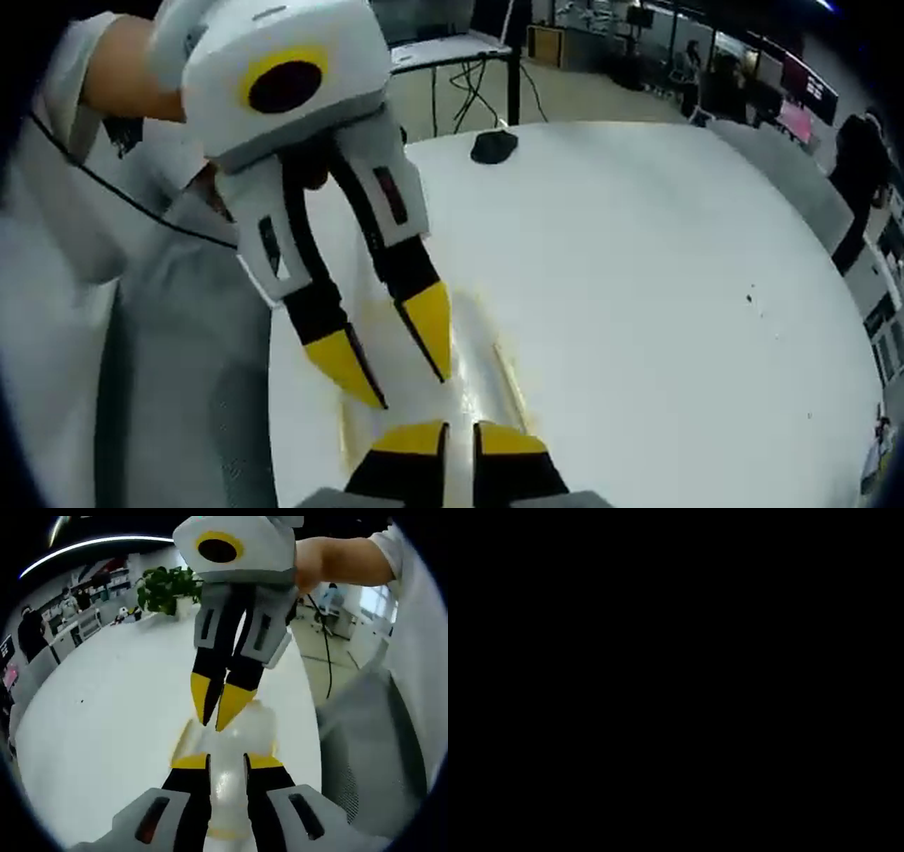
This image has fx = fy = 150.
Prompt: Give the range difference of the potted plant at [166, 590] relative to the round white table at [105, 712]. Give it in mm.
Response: By about 238mm.

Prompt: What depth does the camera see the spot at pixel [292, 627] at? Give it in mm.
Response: That's 2713mm.

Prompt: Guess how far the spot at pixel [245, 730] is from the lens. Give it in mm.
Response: Close to 252mm.

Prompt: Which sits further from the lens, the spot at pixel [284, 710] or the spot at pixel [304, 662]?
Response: Farther: the spot at pixel [304, 662]

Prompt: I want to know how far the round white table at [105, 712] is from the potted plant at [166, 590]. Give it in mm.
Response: 521mm or so.

